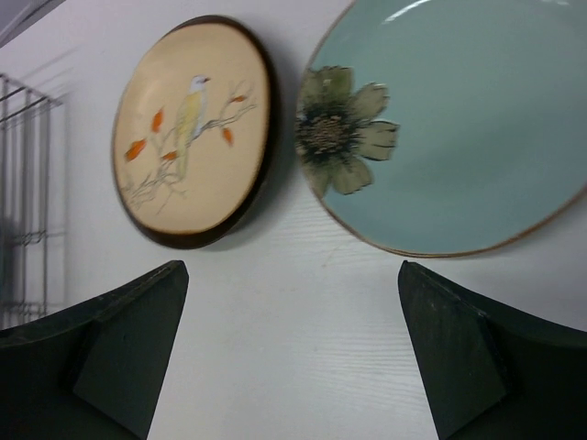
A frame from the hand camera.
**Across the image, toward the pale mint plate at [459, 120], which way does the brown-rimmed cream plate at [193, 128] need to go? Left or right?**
right

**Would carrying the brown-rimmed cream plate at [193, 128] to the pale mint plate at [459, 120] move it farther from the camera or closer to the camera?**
closer

